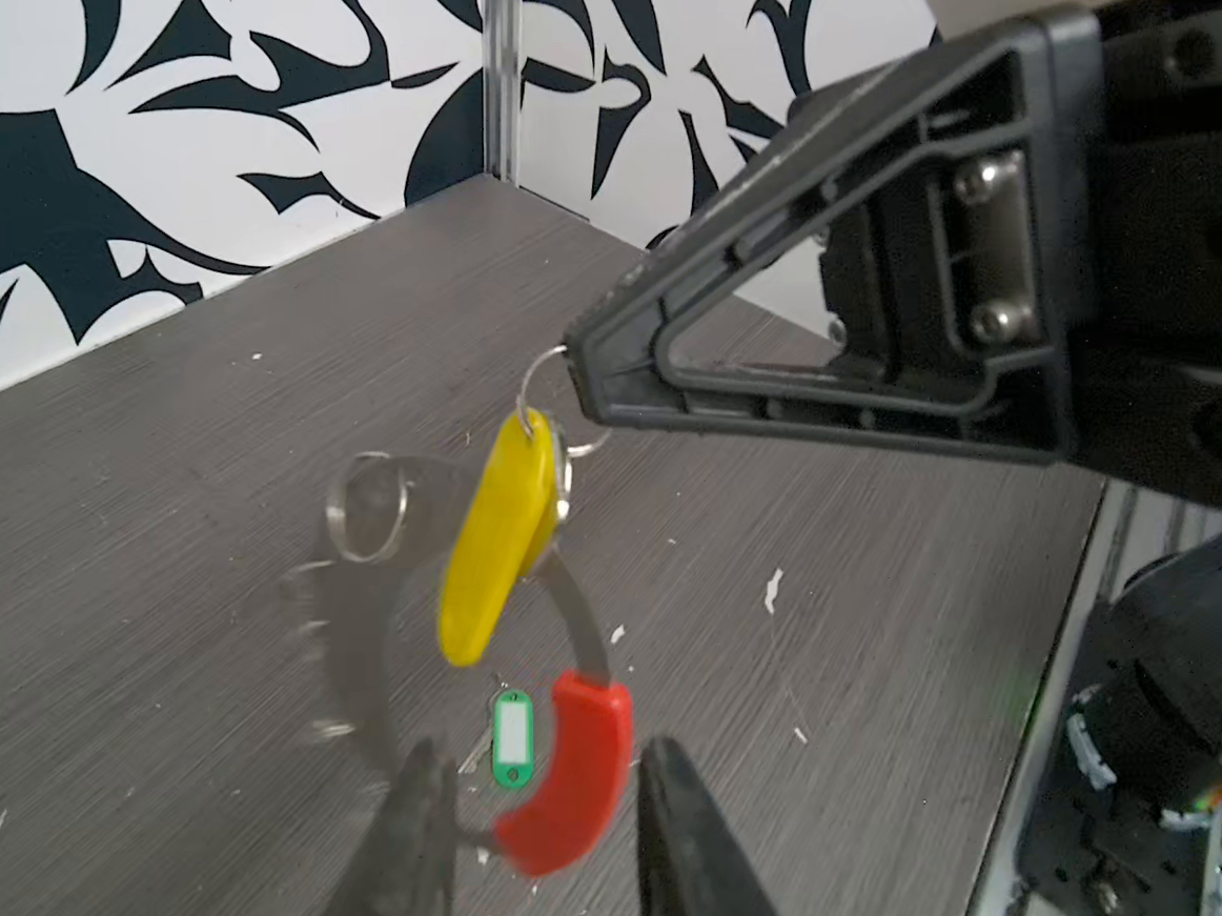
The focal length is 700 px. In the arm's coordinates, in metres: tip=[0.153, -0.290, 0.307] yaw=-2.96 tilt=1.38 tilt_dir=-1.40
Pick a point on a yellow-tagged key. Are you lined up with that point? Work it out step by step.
Yellow-tagged key: at (495, 541)
Spot straight below the gripper: below the picture
Offset right in the picture ≈ -0.007 m
Offset up in the picture ≈ 0.037 m
Picture right, in the arm's axes = (cos(yaw), sin(yaw)) = (cos(-2.96), sin(-2.96)) = (-0.984, -0.181)
Picture up, in the arm's axes = (-sin(yaw), cos(yaw)) = (0.181, -0.984)
Move = offset right * picture right + offset up * picture up = -0.007 * (-0.984, -0.181) + 0.037 * (0.181, -0.984) = (0.014, -0.035) m
Target = tip + move = (0.153, -0.290) + (0.014, -0.035) = (0.167, -0.325) m
Distance to move = sqrt(0.014^2 + (-0.035)^2) = 0.038 m
Lined up (within 0.02 m)? 0.038 >= 0.02, so no
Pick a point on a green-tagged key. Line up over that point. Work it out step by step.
Green-tagged key: at (510, 743)
Spot straight below the gripper: below the picture
Offset right in the picture ≈ 0.000 m
Offset up in the picture ≈ 0.149 m
Picture right, in the arm's axes = (cos(yaw), sin(yaw)) = (cos(-2.96), sin(-2.96)) = (-0.984, -0.181)
Picture up, in the arm's axes = (-sin(yaw), cos(yaw)) = (0.181, -0.984)
Move = offset right * picture right + offset up * picture up = 0.000 * (-0.984, -0.181) + 0.149 * (0.181, -0.984) = (0.027, -0.147) m
Target = tip + move = (0.153, -0.290) + (0.027, -0.147) = (0.180, -0.437) m
Distance to move = sqrt(0.027^2 + (-0.147)^2) = 0.149 m
Lined up before moving (within 0.02 m)? 0.149 >= 0.02, so no
